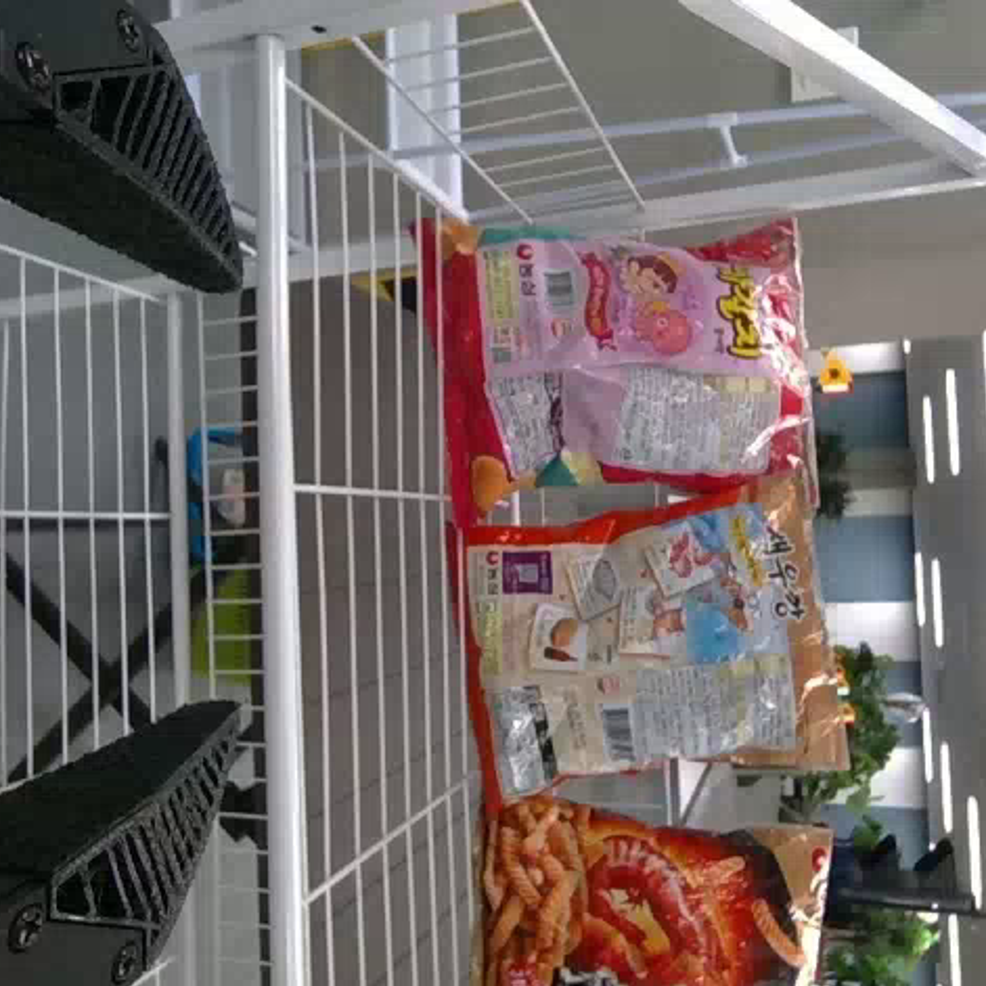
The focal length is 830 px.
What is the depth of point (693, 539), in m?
0.464
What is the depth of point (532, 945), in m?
0.452
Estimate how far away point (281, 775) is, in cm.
30.6
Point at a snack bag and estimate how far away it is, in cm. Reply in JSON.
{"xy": [603, 905], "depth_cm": 45.7}
